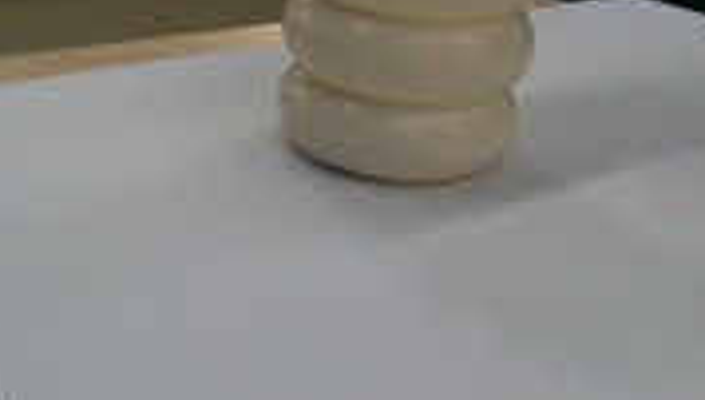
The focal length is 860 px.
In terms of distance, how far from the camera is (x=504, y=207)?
0.348 m

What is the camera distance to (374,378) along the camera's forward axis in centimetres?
23.7

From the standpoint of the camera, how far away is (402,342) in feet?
0.836

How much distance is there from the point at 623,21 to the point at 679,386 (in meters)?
0.444

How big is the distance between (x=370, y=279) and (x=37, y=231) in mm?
116

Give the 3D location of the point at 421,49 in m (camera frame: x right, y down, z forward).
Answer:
(0.025, -0.055, 0.328)

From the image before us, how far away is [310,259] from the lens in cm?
29.4

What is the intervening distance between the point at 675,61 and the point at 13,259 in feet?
1.425

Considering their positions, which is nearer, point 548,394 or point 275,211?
point 548,394

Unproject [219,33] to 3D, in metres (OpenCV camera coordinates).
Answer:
(-0.088, -0.108, 0.581)

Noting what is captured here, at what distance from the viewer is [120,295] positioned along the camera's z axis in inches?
10.36

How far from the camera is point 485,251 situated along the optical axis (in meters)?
0.312

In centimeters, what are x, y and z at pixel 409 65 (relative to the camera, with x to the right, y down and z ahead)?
(2.1, -4.9, 32.9)

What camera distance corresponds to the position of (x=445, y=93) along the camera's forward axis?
335mm

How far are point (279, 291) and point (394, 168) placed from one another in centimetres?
9.2

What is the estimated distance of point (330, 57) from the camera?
1.115 ft

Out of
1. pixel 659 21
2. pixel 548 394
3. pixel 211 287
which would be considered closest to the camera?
pixel 548 394

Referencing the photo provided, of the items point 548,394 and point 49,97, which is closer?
point 548,394

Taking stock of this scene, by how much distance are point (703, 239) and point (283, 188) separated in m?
0.165

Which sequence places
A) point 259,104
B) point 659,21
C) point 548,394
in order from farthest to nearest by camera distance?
point 659,21
point 259,104
point 548,394

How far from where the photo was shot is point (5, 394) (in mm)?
216
